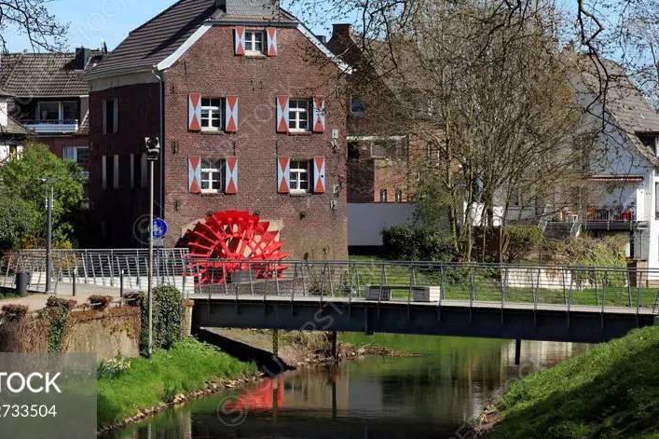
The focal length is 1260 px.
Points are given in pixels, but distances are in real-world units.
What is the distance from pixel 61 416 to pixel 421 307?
899cm

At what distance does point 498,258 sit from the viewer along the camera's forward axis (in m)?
46.5

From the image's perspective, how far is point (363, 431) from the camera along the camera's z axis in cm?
2817

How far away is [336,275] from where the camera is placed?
39207 mm

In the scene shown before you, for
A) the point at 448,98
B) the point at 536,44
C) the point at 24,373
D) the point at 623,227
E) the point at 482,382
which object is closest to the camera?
the point at 536,44

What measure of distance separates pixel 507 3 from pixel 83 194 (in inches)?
1629

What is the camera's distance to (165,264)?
120 ft

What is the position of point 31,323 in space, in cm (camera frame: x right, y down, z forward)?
(-646, 226, 2717)

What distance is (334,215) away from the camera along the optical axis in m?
47.0

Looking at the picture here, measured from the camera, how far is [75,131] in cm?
6536

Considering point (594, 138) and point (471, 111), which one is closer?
point (594, 138)

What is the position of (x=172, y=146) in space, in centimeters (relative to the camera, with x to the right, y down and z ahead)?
(-552, -256, 4417)

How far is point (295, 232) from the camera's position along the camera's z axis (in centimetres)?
4621

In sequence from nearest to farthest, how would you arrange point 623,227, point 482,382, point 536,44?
point 536,44 → point 482,382 → point 623,227

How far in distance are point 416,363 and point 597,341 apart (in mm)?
11243

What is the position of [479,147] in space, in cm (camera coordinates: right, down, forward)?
(502, -240, 4213)

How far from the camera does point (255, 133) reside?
45349mm

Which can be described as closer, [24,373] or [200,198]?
[24,373]

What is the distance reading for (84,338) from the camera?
30.0 metres

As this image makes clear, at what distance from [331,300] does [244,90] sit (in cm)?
1545

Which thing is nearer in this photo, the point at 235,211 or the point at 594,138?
the point at 594,138

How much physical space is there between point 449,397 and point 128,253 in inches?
573

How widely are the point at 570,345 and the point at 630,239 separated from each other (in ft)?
45.2
